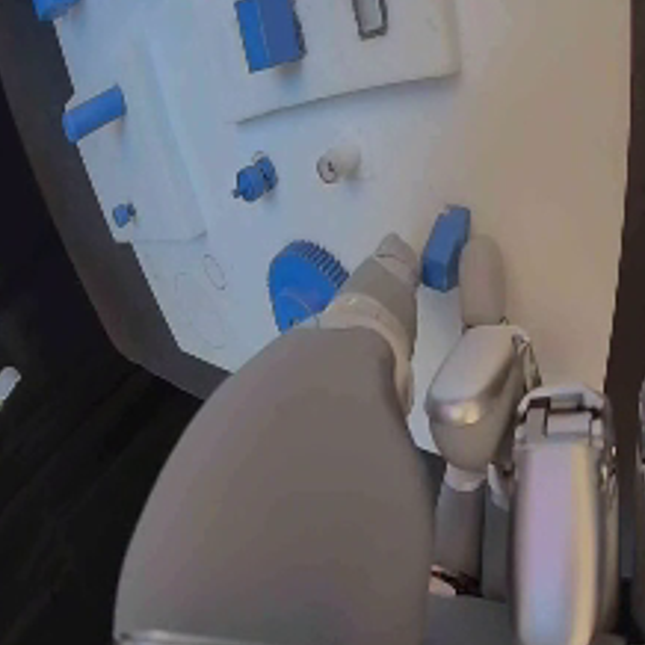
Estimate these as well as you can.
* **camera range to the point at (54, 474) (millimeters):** 993
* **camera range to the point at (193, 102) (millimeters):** 201
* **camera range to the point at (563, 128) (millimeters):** 102
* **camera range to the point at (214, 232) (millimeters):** 250
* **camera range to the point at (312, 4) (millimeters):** 128
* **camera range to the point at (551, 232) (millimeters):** 121
